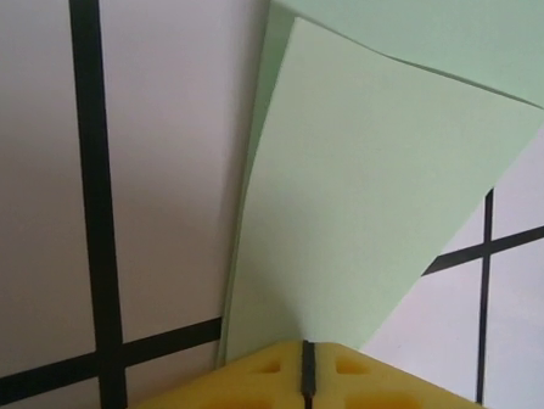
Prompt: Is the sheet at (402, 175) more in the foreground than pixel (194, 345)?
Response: nope

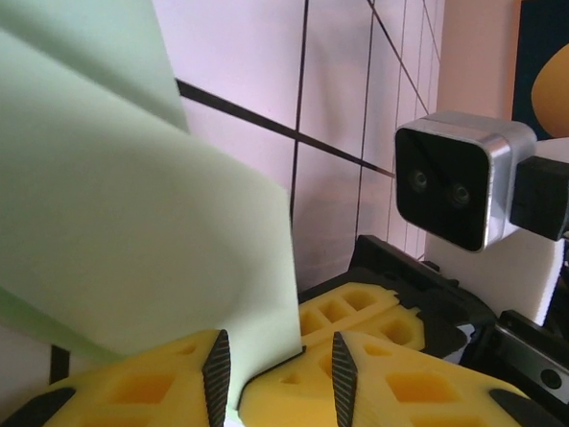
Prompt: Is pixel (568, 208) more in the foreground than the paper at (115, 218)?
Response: nope

